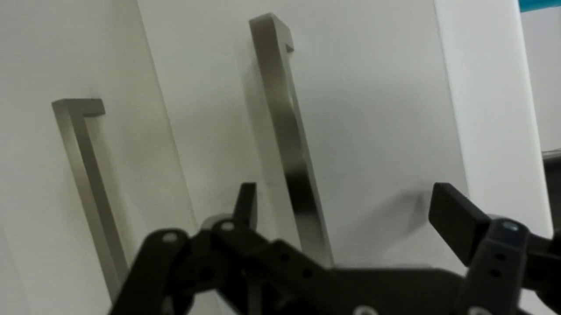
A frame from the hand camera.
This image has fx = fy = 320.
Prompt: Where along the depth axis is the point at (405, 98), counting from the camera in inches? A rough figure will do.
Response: 7 inches

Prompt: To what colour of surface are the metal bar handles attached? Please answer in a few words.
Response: A white surface

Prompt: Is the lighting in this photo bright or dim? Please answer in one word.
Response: Dim

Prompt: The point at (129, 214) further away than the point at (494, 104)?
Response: yep

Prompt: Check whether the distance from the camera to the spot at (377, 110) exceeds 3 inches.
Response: yep

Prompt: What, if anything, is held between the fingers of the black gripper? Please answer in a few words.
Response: Nothing is being held

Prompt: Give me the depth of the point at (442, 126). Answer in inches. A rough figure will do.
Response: 7 inches

